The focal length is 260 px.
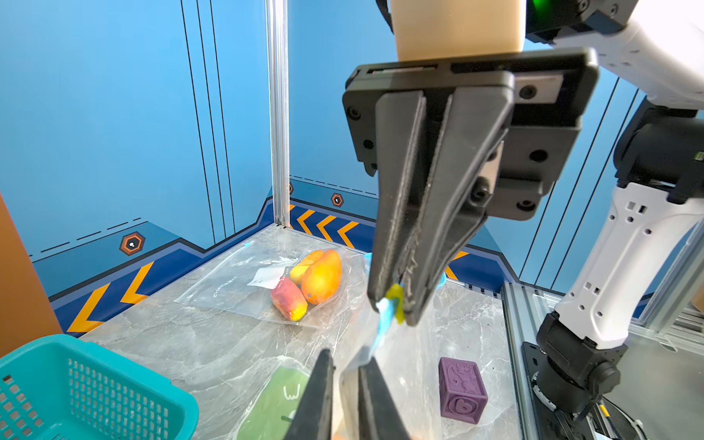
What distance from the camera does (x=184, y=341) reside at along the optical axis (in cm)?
46.5

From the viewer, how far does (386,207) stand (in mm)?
104

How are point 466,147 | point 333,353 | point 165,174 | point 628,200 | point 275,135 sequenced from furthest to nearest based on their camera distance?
point 275,135 → point 165,174 → point 333,353 → point 628,200 → point 466,147

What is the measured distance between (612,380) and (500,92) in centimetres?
45.2

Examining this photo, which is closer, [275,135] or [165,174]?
[165,174]

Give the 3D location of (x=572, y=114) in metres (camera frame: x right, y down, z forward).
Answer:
(0.089, -0.040, 0.106)

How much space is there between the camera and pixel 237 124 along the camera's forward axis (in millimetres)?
699

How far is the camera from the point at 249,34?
66.7cm

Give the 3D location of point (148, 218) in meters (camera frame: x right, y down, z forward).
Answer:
(-0.433, -0.004, 0.542)

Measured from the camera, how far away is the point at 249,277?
25.04 inches

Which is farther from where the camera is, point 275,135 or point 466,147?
point 275,135

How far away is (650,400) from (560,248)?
287 mm

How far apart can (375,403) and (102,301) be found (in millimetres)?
659

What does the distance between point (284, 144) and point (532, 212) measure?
808 millimetres

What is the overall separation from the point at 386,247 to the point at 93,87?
1.916 ft

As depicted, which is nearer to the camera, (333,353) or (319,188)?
(333,353)

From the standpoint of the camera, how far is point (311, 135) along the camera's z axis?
811mm

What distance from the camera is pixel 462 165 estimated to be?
0.098 meters

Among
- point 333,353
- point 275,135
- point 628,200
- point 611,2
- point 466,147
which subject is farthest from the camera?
point 275,135

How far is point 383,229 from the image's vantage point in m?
0.102

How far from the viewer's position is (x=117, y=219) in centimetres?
49.2

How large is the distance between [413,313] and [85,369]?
435 mm

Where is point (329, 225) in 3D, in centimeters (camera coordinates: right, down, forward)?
(-8.2, 1.7, 90.2)
